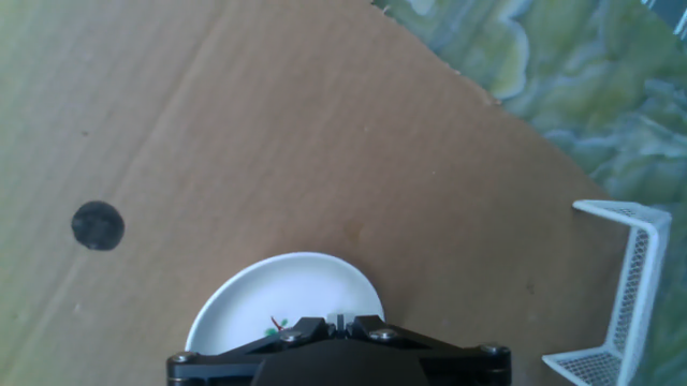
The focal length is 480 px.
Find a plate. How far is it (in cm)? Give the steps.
Pixel: (302, 284)
Opposite edges: (197, 315), (367, 279)
Size in the image = √((367 - 197)² + (315 - 279)²) = 174 px
Actual size ≈ 8.3 cm
Depth = focal length × actual size / size in the image = 480 × 8.3 / 174 = 22.9 cm
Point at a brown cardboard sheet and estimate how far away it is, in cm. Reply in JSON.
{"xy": [275, 133], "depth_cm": 22.9}
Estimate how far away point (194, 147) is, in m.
0.217
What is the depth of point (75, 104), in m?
0.197
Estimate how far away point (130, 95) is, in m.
0.204
